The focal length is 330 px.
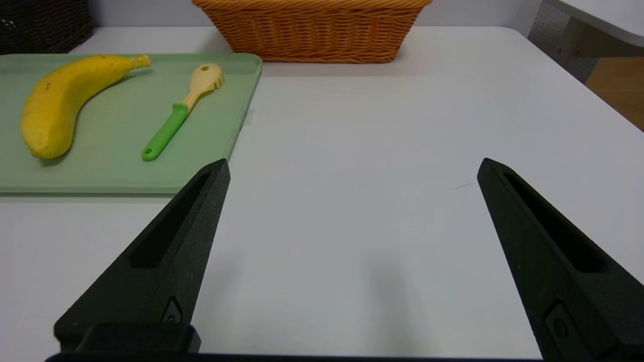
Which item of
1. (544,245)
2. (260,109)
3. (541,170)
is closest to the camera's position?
(544,245)

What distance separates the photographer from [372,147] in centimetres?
30.8

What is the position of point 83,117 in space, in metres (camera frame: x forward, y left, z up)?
(0.347, 0.259, 0.071)

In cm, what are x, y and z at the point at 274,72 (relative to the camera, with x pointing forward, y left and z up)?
(43.2, 6.6, 14.7)

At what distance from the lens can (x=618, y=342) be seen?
62mm

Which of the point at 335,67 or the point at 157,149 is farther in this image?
the point at 335,67

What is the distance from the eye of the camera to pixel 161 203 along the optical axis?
0.842 feet

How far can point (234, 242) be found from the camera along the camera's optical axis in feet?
0.75

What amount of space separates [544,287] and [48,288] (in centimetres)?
26.2

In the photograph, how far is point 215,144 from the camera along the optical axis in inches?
12.22

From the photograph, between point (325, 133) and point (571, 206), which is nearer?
point (571, 206)

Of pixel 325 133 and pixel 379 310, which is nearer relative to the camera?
pixel 379 310

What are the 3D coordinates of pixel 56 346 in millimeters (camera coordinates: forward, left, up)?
(178, 147, -90)

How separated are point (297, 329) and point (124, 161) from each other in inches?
8.76

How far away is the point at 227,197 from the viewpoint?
26.0cm

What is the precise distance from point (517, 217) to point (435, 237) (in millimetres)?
144

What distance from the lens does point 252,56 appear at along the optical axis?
0.43 meters

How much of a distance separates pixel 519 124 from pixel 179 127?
34.9 centimetres

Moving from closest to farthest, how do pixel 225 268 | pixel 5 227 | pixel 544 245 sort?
1. pixel 544 245
2. pixel 225 268
3. pixel 5 227

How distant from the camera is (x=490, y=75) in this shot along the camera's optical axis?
0.42 metres

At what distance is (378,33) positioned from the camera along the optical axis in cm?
40.7

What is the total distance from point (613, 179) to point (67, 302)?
41.4cm

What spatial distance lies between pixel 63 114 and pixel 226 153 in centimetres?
16.3
